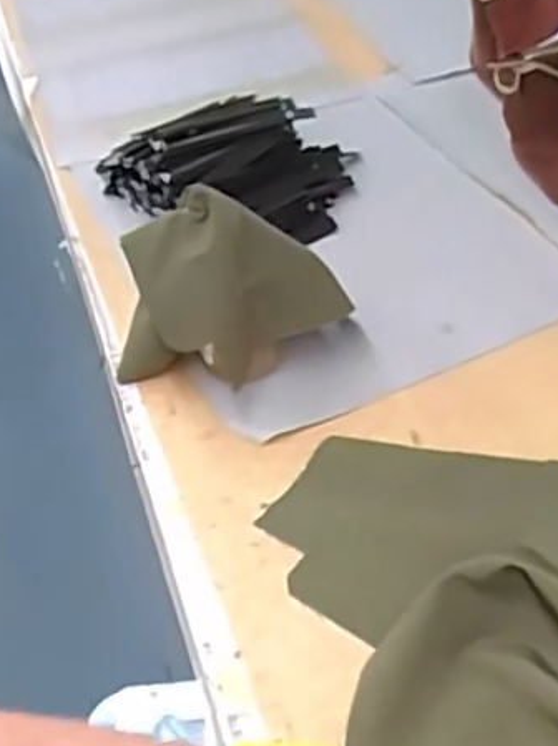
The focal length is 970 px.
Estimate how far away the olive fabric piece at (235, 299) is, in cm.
76.5
